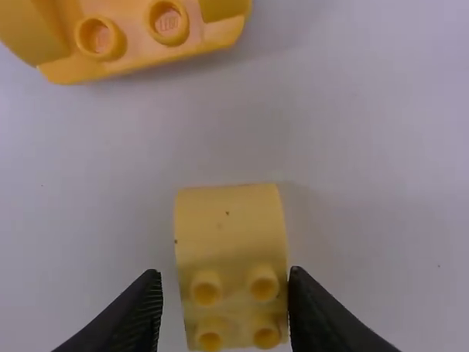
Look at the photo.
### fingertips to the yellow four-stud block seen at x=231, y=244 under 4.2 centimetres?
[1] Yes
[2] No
[1]

